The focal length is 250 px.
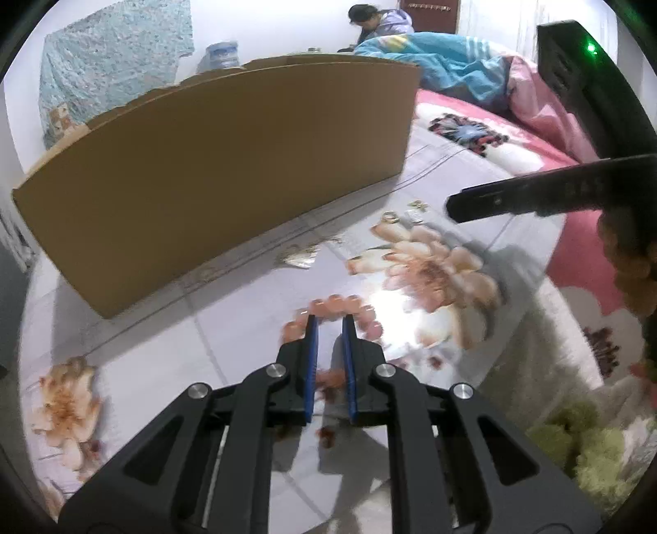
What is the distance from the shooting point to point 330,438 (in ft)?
0.310

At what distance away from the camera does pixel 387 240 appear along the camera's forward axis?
0.179m

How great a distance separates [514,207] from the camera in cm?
11.2

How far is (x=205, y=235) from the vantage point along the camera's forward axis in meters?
0.156

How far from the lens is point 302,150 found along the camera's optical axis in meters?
0.165

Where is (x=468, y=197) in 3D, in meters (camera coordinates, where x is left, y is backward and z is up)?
(-0.086, -0.136, 0.041)

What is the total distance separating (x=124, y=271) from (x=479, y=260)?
0.249 m

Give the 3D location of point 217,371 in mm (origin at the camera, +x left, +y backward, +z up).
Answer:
(59, -114, -57)

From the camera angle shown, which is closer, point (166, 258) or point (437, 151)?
point (166, 258)

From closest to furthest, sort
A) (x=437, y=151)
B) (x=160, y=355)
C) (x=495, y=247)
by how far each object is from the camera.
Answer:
(x=160, y=355), (x=495, y=247), (x=437, y=151)

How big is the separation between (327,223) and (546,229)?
0.756 feet

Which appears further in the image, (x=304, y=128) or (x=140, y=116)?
(x=304, y=128)

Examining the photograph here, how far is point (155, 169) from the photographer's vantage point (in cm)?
10.4

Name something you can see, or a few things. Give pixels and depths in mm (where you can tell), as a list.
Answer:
- blue cover (444, 61): 482 mm
- person (381, 20)
- green fuzzy cloth (587, 447)
- cardboard box (214, 164): 128 mm

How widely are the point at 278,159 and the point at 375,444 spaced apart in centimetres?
17.5

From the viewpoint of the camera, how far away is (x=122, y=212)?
10.4 cm

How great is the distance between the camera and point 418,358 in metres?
0.121

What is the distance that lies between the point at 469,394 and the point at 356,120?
192mm
